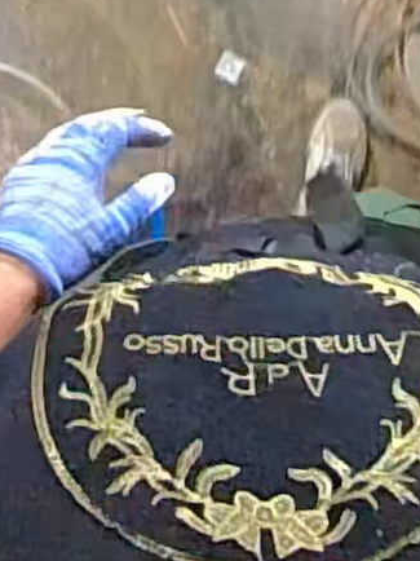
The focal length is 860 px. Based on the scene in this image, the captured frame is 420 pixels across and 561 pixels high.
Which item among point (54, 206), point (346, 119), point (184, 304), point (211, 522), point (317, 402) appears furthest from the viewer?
point (346, 119)

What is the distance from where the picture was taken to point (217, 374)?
32.3cm

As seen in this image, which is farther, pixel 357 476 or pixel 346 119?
pixel 346 119

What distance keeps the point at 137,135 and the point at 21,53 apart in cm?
102.7

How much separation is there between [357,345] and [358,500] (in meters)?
0.070

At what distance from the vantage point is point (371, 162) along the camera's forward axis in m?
1.419

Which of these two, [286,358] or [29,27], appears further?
[29,27]

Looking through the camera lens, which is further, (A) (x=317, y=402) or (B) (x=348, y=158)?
(B) (x=348, y=158)

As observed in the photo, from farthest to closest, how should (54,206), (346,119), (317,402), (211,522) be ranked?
(346,119) → (54,206) → (317,402) → (211,522)

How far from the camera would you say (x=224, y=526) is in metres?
0.270

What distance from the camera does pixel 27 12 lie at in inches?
57.72

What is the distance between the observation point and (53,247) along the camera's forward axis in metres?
0.503

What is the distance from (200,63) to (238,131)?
0.424 ft

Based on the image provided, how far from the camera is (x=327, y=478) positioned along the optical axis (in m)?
0.290

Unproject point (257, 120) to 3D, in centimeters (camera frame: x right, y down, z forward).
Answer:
(8.1, -26.9, 144.2)

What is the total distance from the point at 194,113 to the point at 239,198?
16.4 cm

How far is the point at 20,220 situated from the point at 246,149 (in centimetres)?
97.7

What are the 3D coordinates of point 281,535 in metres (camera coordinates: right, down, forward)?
(0.021, 0.077, 0.271)

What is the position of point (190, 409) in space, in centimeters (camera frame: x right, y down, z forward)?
(-0.7, 4.5, 30.8)

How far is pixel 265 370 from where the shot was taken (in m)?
0.325

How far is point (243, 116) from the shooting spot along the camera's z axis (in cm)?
144.4

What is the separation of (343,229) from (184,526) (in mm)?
317

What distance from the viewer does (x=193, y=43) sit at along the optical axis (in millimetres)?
1446
